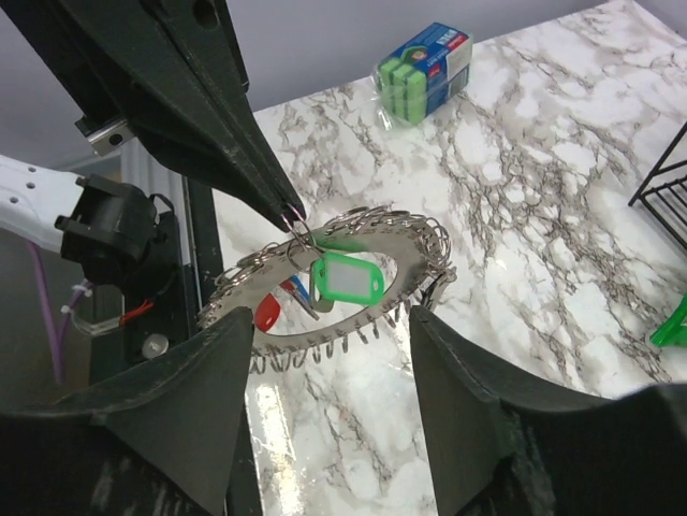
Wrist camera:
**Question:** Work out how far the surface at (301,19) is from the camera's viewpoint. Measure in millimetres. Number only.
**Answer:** 590

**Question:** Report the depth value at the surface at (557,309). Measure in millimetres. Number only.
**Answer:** 425

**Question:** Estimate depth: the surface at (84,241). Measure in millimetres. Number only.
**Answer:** 378

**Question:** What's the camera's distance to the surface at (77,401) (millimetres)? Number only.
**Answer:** 71

